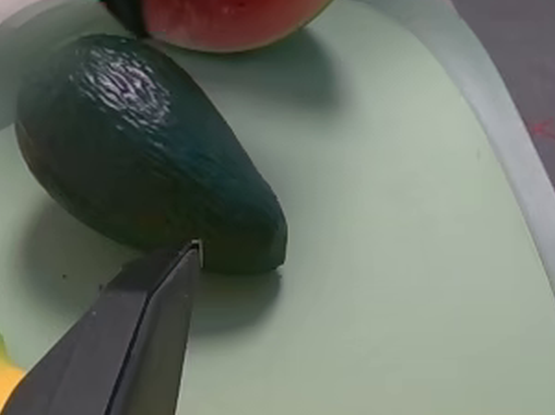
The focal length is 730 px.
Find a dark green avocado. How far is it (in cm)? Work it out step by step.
Position in the image: (118, 135)
Edge pixels: (57, 50), (221, 272)
Apparent size = √((221 - 57)² + (272 - 50)²) = 276 px
Actual size ≈ 8.4 cm
Distance = focal length · actual size / apparent size = 730 · 8.4 / 276 = 22.2 cm
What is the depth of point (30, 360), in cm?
21.3
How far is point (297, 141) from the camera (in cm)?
27.9
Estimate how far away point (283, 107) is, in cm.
29.1
